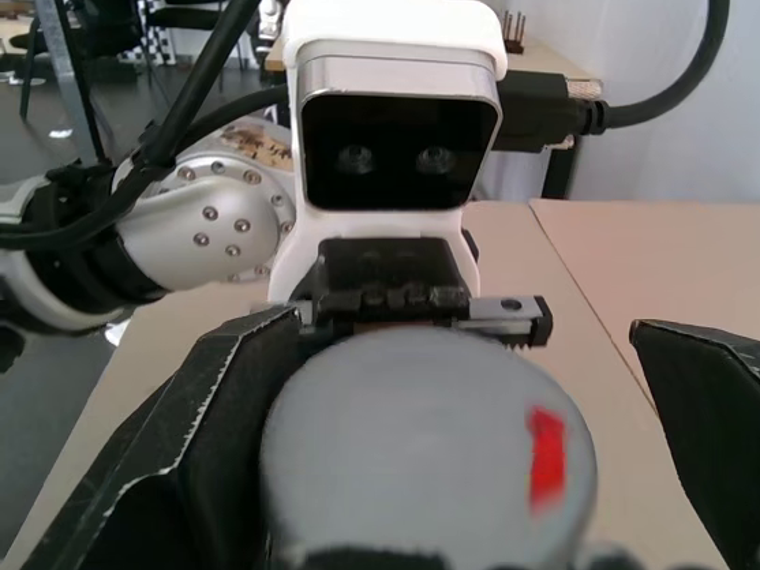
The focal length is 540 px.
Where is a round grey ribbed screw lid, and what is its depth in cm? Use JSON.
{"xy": [401, 442], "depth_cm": 7.5}
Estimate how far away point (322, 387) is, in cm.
8.2
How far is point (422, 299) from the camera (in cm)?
12.6
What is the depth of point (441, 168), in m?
0.128
